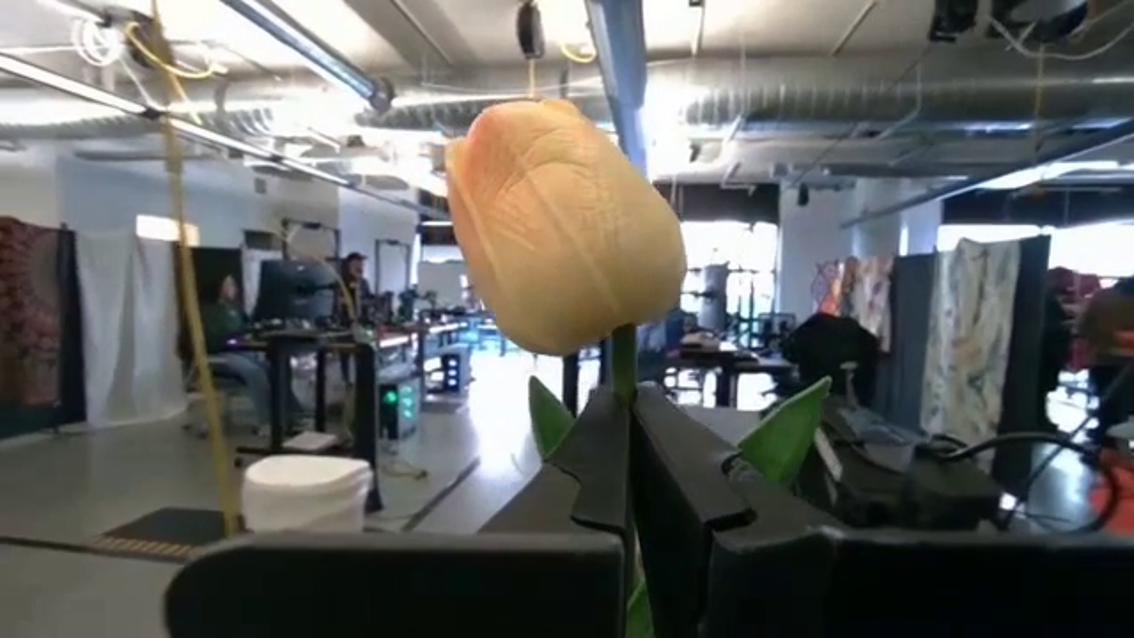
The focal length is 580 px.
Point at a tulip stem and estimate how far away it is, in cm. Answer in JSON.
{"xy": [624, 337], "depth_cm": 10.4}
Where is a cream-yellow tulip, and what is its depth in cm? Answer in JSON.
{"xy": [564, 222], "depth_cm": 9.7}
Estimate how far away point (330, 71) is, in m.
3.784
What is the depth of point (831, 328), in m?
4.521
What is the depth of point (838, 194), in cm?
544.5
